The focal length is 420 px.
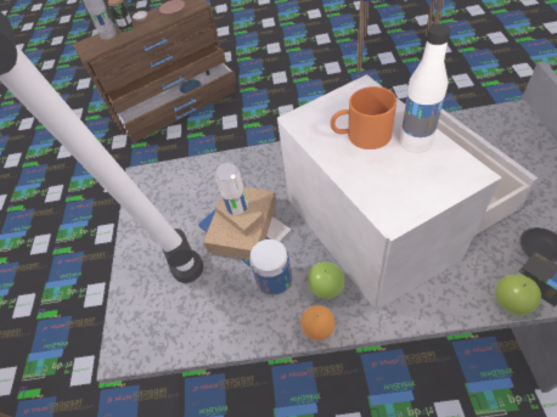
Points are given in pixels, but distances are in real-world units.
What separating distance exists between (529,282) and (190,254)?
2.286ft

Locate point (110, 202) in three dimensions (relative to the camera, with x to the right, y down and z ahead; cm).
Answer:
(-87.4, -3.1, 213.1)

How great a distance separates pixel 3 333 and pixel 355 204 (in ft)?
5.711

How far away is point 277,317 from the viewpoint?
3.052 feet

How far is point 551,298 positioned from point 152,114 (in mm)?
1975

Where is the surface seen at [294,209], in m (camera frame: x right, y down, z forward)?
(0.042, 0.004, 1.106)

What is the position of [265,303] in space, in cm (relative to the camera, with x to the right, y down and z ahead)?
(-3.0, 21.7, 95.4)

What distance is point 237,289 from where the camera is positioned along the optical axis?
98.2 cm

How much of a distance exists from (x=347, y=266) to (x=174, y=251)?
38.7 centimetres

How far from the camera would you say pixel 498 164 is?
3.234 ft

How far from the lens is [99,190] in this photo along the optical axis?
219.2cm

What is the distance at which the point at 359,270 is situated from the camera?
892mm

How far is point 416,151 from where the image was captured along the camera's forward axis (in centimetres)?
80.2

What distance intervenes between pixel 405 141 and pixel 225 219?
0.460m

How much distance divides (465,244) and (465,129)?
299 mm

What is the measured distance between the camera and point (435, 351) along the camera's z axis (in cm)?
152.7

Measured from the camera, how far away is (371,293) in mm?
892

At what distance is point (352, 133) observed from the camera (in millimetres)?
819
